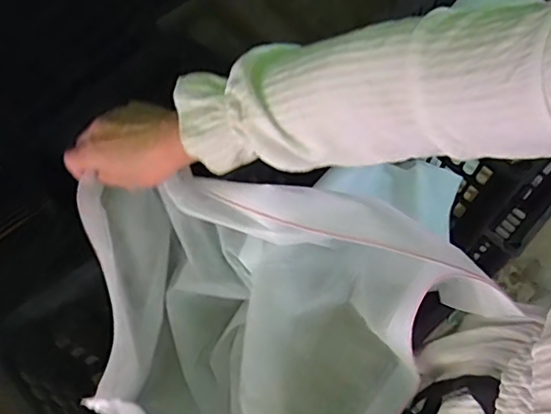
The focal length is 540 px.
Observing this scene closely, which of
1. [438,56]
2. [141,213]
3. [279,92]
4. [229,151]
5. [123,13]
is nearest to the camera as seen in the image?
[438,56]

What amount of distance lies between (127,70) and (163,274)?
819 millimetres

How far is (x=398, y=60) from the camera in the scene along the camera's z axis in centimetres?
33.4

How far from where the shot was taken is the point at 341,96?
0.370 metres

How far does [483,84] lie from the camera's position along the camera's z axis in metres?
0.293

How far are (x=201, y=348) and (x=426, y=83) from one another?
18.19 inches

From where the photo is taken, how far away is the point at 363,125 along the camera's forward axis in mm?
374

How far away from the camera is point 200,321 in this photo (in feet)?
2.180

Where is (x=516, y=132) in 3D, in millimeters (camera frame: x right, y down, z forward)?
(134, -41, 295)

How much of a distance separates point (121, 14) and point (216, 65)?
0.220m

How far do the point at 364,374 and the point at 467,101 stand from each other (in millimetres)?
337

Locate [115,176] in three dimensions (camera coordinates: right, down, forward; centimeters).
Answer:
(-14.7, -2.6, 53.2)

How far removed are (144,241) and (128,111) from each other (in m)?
0.141

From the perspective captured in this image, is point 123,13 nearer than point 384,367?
No

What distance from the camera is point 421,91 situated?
0.326 m

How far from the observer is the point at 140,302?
1.917 feet

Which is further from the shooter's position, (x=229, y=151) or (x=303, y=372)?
(x=303, y=372)

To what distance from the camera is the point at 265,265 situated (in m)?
0.541

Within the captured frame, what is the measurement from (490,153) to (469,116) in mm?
34

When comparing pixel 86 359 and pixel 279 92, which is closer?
pixel 279 92

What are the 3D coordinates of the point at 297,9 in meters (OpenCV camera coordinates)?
(0.078, -0.634, 1.848)

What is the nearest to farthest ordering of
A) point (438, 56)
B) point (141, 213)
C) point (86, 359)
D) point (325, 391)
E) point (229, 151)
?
point (438, 56) < point (229, 151) < point (325, 391) < point (141, 213) < point (86, 359)

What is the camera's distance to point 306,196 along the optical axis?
49.1 cm
